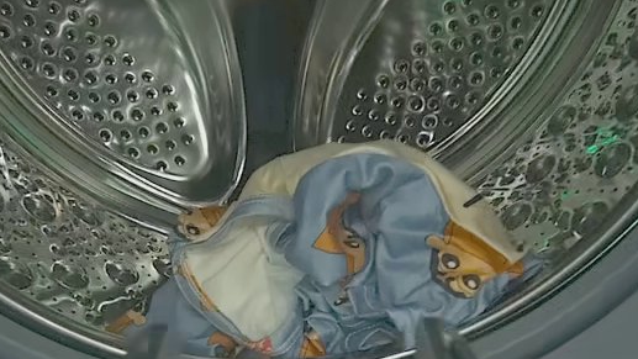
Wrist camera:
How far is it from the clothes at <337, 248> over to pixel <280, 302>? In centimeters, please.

about 4.5 cm

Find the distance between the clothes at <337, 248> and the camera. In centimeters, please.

about 26.6 cm

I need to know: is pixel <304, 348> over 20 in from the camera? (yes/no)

no

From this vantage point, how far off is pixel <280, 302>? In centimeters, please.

about 28.8 cm

